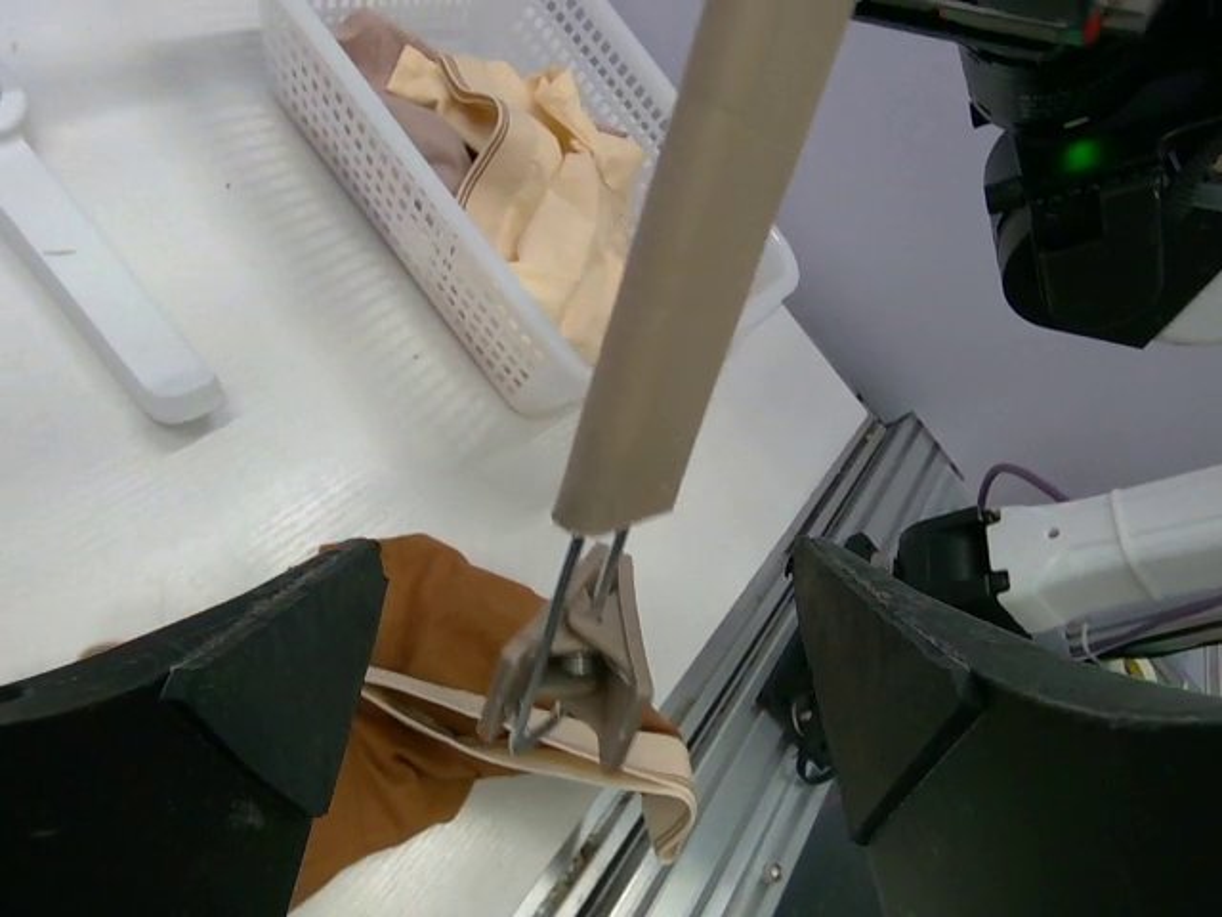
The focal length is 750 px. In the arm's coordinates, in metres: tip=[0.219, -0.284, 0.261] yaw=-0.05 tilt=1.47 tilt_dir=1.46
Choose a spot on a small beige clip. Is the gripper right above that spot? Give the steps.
Small beige clip: at (587, 639)
Going straight down, the gripper lands at: (587, 550)
Error right in the picture ≈ 0.003 m
Error up in the picture ≈ -0.017 m
Picture right, in the arm's axes = (cos(yaw), sin(yaw)) = (cos(-0.05), sin(-0.05)) = (0.999, -0.050)
Picture up, in the arm's axes = (-sin(yaw), cos(yaw)) = (0.050, 0.999)
Move = error right × picture right + error up × picture up = 0.003 × (0.999, -0.050) + (-0.017) × (0.050, 0.999) = (0.002, -0.017) m
New position = tip + move = (0.219, -0.284) + (0.002, -0.017) = (0.221, -0.301) m
Distance to move = √(0.002² + (-0.017)²) = 0.017 m
Lined up (within 0.02 m)? 0.017 < 0.02, so yes
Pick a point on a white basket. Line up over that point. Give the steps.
White basket: at (482, 300)
Going straight down, the gripper lands at: (587, 550)
Error right in the picture ≈ 0.032 m, ignoring height (the point only appears left of the landing spot because of the viewpoint)
Error up in the picture ≈ 0.234 m
Picture right, in the arm's axes = (cos(yaw), sin(yaw)) = (cos(-0.05), sin(-0.05)) = (0.999, -0.050)
Picture up, in the arm's axes = (-sin(yaw), cos(yaw)) = (0.050, 0.999)
Move = error right × picture right + error up × picture up = 0.032 × (0.999, -0.050) + 0.234 × (0.050, 0.999) = (0.044, 0.232) m
New position = tip + move = (0.219, -0.284) + (0.044, 0.232) = (0.263, -0.052) m
Distance to move = √(0.044² + 0.232²) = 0.236 m
Lined up before the move (within 0.02 m)? 0.236 ≥ 0.02, so no
